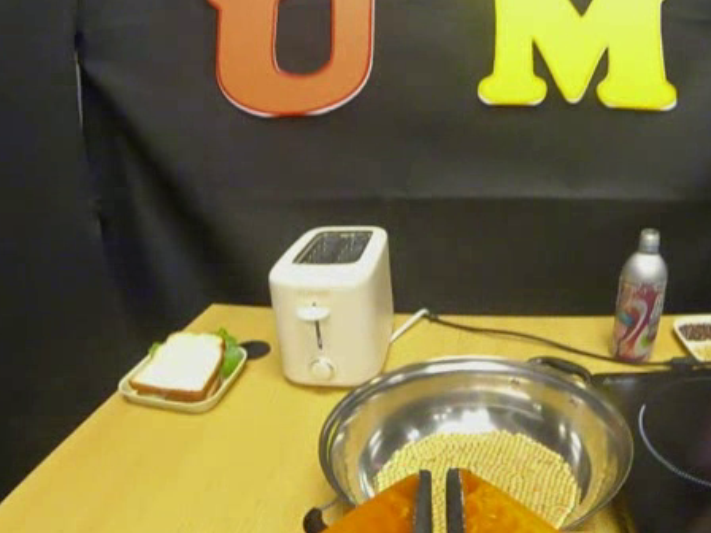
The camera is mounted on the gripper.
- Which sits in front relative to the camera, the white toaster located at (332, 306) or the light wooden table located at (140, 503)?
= light wooden table
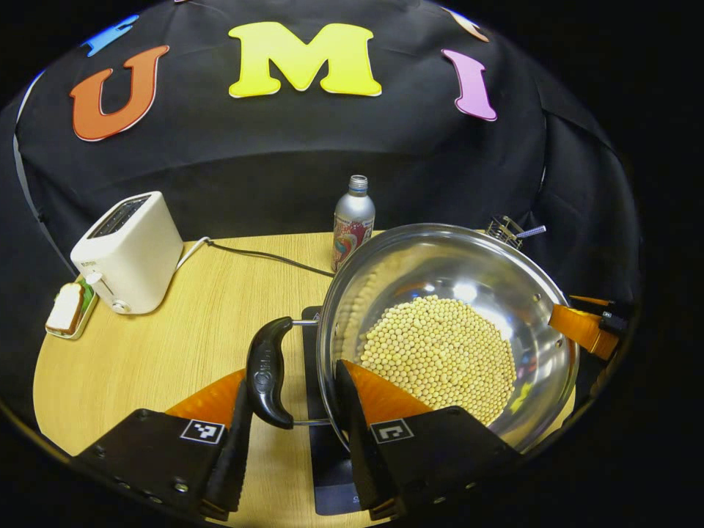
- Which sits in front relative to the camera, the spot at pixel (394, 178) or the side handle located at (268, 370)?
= side handle located at (268, 370)
